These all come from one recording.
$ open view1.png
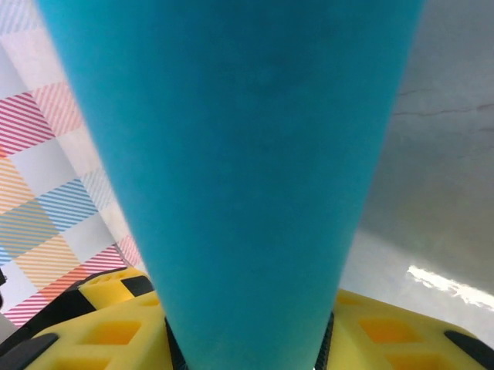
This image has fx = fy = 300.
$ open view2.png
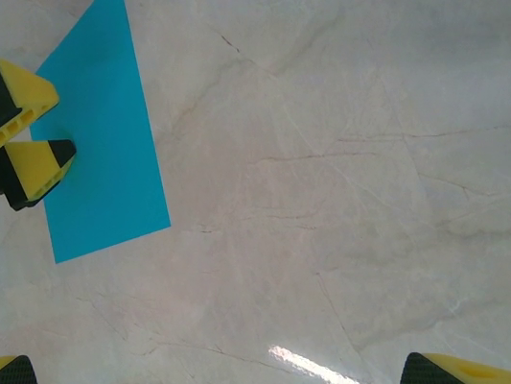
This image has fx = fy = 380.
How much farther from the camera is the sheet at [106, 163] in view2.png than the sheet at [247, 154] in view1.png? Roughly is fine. 274 millimeters
